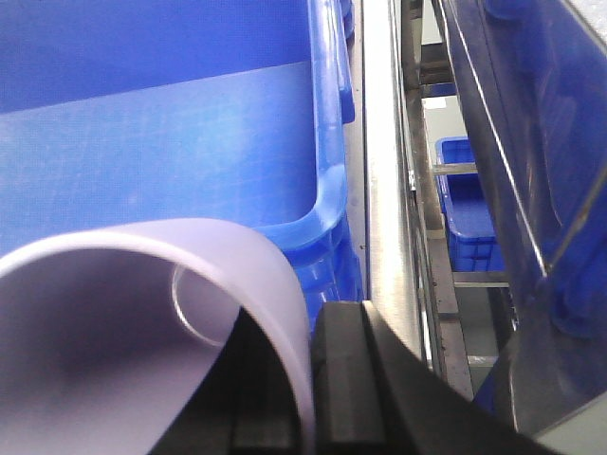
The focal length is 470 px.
**Question:** Of the two, the steel rail seen at <384, 190> and the pale lilac cup seen at <143, 323>, which one is farther back?
**Answer:** The steel rail.

**Question:** How far does the camera sit from the point at <235, 63>?
**Answer:** Approx. 511 mm.

**Question:** Along the viewing direction, how far away is the point at <19, 350>?
**Answer:** Approx. 116 mm.

**Question:** How far do you reckon the point at <481, 439> is from the pale lilac cup seen at <143, 323>?
**Answer:** Approx. 131 mm.

**Question:** camera-to-point at <147, 194> minus camera-to-point at <321, 315>?
**Answer:** Approx. 345 mm.

**Question:** Compute the depth of the point at <481, 439> in camera coordinates.
**Answer:** Approx. 69 mm.

**Question:** I need to know: is the point at <387, 291> over 700 mm from the camera? Return a boolean.
**Answer:** False

